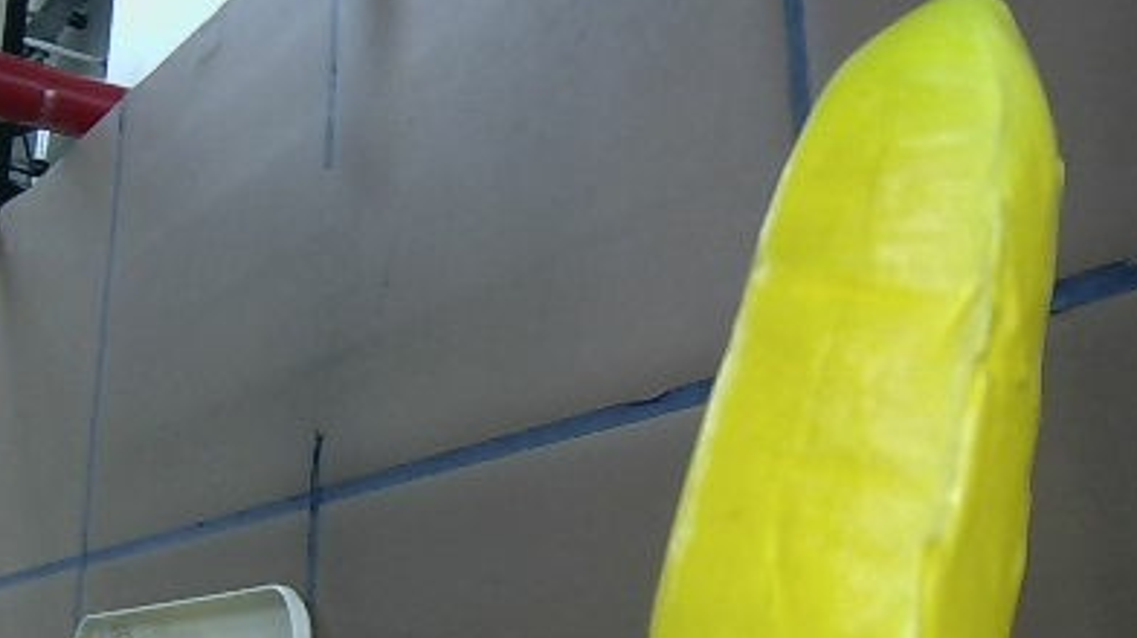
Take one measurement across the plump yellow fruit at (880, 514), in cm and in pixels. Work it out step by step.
Real span ≈ 3.1 cm
Opposite edges: (685, 491), (1025, 532)
Span in pixels = √((1025 - 685)² + (532 - 491)²) = 342 px
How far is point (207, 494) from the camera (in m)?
0.894
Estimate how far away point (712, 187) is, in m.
0.548
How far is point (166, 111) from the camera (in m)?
1.088
